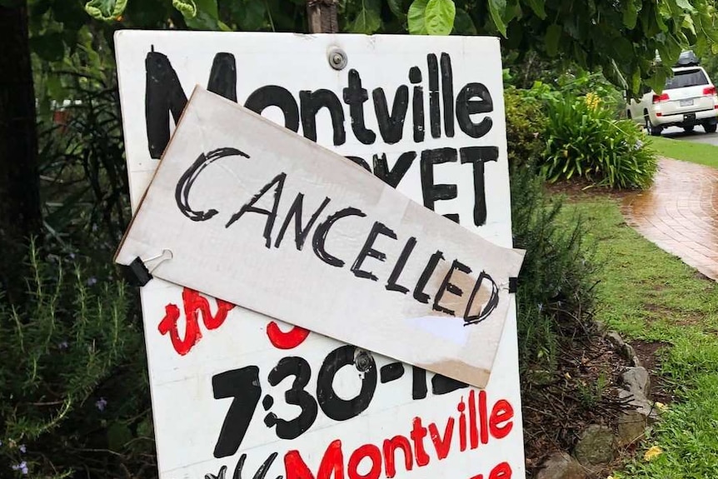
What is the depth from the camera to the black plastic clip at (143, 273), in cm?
113.6
